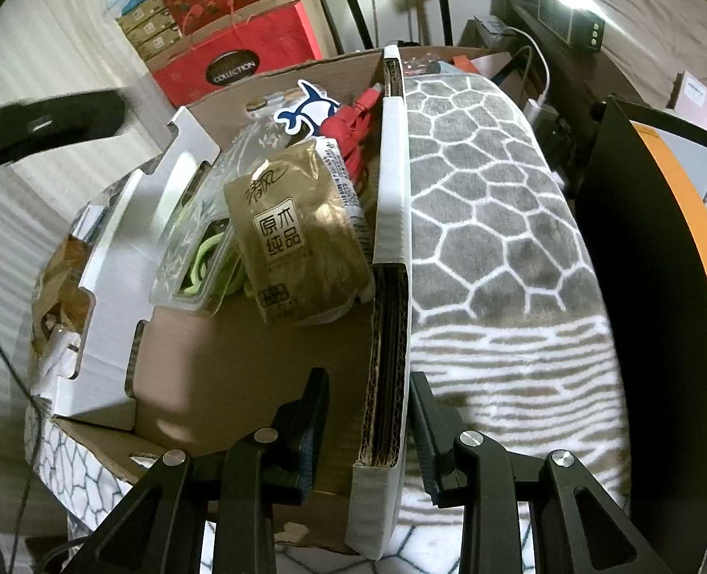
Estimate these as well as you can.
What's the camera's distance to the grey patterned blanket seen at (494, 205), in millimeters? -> 161
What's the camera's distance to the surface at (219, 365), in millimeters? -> 152
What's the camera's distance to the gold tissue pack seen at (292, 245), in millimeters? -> 124
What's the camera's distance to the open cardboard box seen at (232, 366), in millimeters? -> 150
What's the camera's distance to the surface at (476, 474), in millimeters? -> 61
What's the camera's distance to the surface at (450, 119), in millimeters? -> 202
